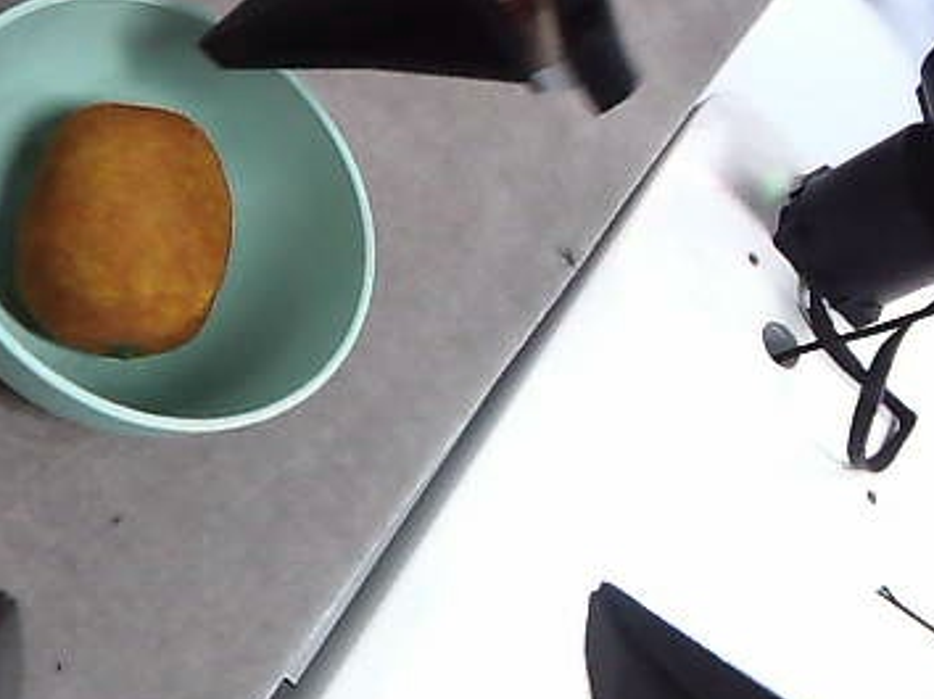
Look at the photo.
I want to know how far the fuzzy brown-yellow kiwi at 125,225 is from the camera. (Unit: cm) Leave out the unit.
30

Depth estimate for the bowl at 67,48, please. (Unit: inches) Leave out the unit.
13

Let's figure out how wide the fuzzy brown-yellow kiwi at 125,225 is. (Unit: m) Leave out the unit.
0.06

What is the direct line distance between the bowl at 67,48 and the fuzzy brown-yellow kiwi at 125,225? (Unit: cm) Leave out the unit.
6

